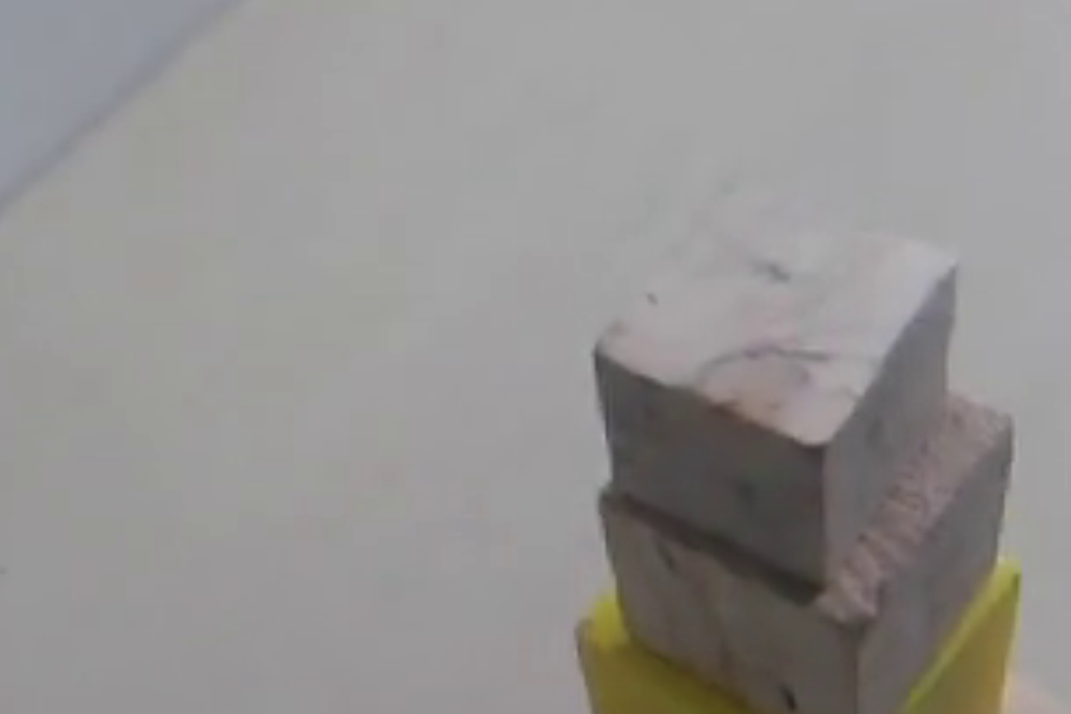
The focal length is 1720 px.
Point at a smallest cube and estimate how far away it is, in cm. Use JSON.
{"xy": [771, 379], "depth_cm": 25.1}
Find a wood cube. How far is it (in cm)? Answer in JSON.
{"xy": [827, 666], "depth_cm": 28.3}
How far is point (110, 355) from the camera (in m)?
0.596
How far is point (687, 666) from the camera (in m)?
0.324
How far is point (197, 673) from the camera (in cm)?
51.5
